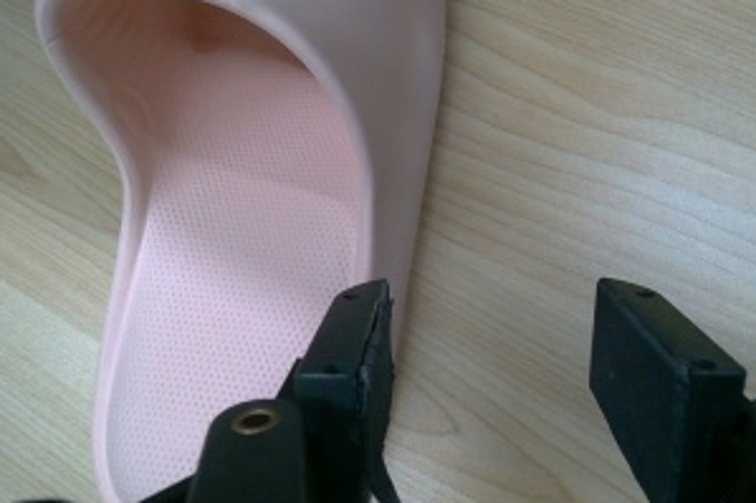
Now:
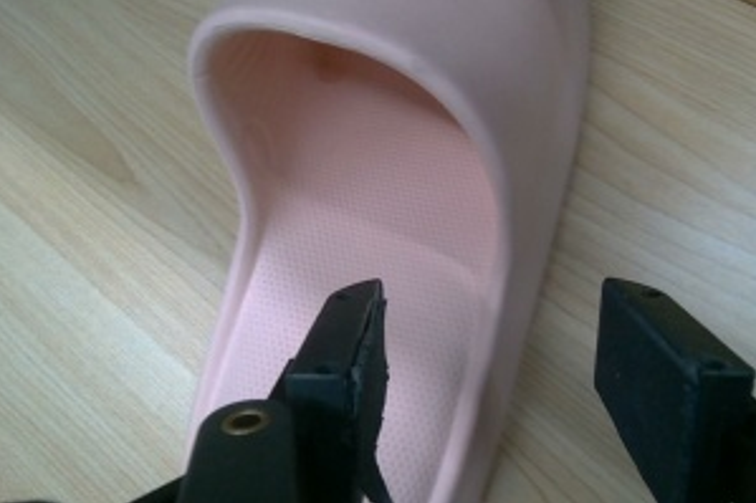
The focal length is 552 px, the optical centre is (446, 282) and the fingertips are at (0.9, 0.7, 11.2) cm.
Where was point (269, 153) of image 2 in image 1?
[147, 120]
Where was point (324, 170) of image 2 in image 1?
[205, 132]
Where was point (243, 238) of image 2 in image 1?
[129, 203]
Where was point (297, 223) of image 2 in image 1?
[181, 183]
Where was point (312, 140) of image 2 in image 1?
[190, 106]
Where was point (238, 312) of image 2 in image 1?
[132, 275]
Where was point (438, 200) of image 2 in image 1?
[313, 147]
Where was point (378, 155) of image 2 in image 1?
[255, 114]
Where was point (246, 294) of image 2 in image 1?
[139, 256]
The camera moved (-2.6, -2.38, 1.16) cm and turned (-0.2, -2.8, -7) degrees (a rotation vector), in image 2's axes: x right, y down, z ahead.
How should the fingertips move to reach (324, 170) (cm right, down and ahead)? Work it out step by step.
In image 1: (205, 132)
Lens distortion: small
Without the rotation = (205, 132) rotated by (0.2, 2.8, 7) degrees = (256, 107)
Parallax in x = 256 - 324 = -68 px
Pixels from centre = 256 - 446 = -190 px
Depth = (focal length * move right - pixels from centre * move ahead) / parallax = (552 * (-2.6) - (-190) * 1.16) / (-68) = (-1435.2 - (-220.4)) / (-68) = -1214.8 / (-68) = 17.9 cm
Right of the camera = (x - centre x) * depth / focal length = (324 - 446) * 17.9 / 552 = -4.0 cm
Down from the camera = (y - centre y) * depth / focal length = (170 - 282) * 17.9 / 552 = -3.6 cm
From the fingertips = (right, down, depth) - fingertips = (-4.0, -3.6, 17.9) - (0.9, 0.7, 11.2) = (-4.9, -4.3, 6.7) cm
Between the fingers? no
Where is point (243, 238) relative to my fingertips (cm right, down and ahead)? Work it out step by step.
In image 1: (129, 203)
Lens distortion: small
Without the rotation = (129, 203) rotated by (0.2, 2.8, 7) degrees = (175, 168)
Parallax in y = 168 - 238 = -70 px
Pixels from centre = 168 - 282 = -114 px
Depth = (focal length * move down - pixels from centre * move ahead) / parallax = (552 * (-2.38) - (-114) * 1.16) / (-70) = (-1313.76 - (-132.24)) / (-70) = -1181.52 / (-70) = 16.9 cm
Right of the camera = (x - centre x) * depth / focal length = (243 - 446) * 16.9 / 552 = -6.2 cm
Down from the camera = (y - centre y) * depth / focal length = (238 - 282) * 16.9 / 552 = -1.3 cm
From the fingertips = (right, down, depth) - fingertips = (-6.2, -1.3, 16.9) - (0.9, 0.7, 11.2) = (-7.1, -2.0, 5.7) cm
Between the fingers? no
